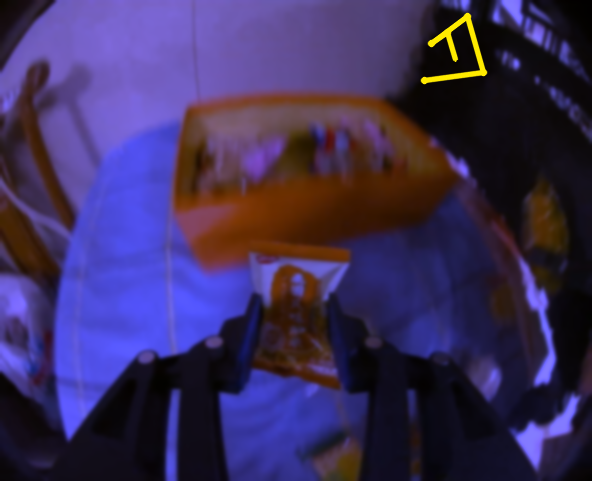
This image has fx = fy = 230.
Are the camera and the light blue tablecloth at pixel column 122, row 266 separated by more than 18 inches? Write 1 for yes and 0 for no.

0

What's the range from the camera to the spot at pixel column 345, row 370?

2.8 inches

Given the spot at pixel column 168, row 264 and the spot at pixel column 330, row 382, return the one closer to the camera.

the spot at pixel column 330, row 382

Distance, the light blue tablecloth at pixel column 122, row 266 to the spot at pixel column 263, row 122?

11.3 inches

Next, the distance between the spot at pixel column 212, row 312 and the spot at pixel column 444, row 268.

12.9 inches

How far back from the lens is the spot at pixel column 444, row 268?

11.4 inches

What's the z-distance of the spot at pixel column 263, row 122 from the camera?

11.8 inches

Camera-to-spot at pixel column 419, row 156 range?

11.6 inches

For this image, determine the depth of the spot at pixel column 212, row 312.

9.2 inches

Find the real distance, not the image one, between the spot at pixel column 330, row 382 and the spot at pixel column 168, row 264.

9.6 inches

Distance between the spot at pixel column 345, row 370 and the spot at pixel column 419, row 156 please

13.3 inches

